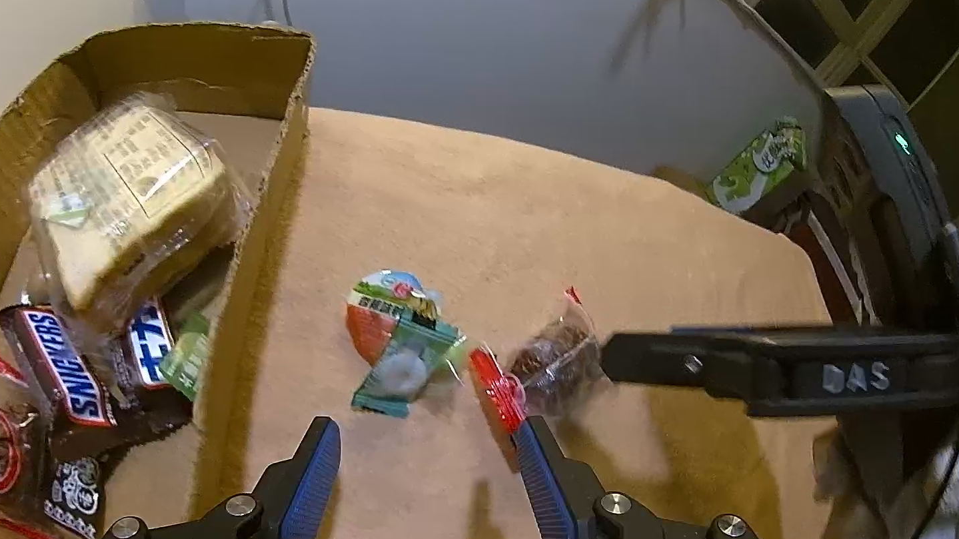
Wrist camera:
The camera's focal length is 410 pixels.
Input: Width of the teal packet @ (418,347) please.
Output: 2.2cm.
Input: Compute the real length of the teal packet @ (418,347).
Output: 4.6cm.
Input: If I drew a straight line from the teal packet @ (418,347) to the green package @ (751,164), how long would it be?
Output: 91.7cm.
